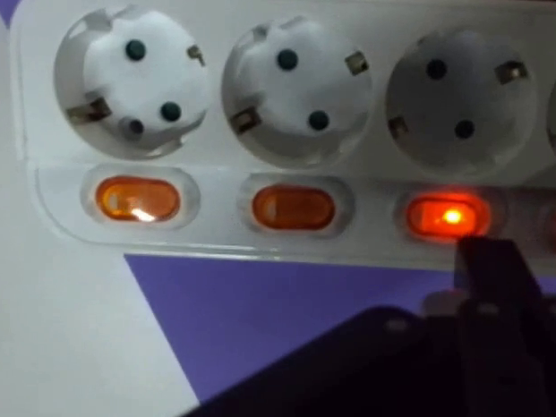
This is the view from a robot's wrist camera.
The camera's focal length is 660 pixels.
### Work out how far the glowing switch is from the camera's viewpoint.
6.8 in

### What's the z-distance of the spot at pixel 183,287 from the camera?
9.0 in

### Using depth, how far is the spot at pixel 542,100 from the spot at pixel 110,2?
4.4 in

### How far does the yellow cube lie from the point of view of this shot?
This photo doesn't show any yellow cube.

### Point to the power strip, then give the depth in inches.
541,174, 6.6 in

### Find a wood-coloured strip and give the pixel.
There isn't a wood-coloured strip in this view.

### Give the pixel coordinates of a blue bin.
The camera can't see the blue bin from here.

